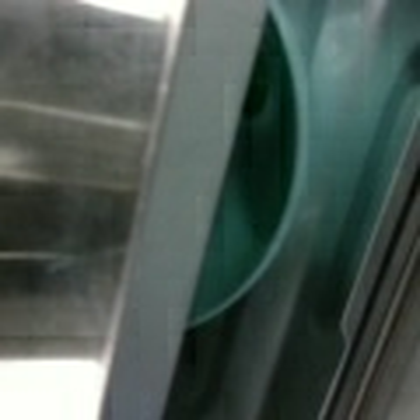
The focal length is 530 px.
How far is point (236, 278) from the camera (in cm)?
16.0
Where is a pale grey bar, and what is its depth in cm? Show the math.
Pixel: (176, 229)
Endpoints: (144, 200), (212, 216)
Apparent size = sqrt((212 - 144)^2 + (216 - 200)^2) = 70 px
Real size: about 1.1 cm
Depth = focal length * real size / apparent size = 530 * 1.1 / 70 = 8.3 cm
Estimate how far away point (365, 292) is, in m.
0.24
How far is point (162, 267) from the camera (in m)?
0.09
